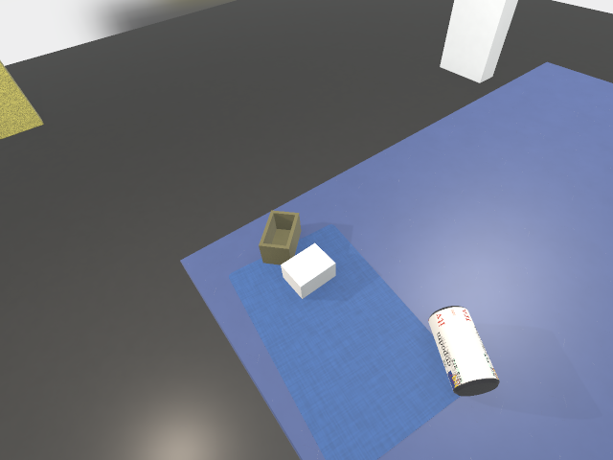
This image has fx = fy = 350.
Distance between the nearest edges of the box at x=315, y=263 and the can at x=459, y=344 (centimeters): 18.8
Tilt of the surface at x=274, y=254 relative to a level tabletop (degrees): 90
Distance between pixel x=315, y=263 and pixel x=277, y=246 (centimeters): 8.1
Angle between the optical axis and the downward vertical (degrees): 41
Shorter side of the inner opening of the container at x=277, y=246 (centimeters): 4.7
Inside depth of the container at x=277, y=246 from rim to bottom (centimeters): 5.1
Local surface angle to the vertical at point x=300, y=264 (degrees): 90
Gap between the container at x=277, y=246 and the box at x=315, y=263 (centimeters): 1.1
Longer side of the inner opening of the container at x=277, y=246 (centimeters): 8.3
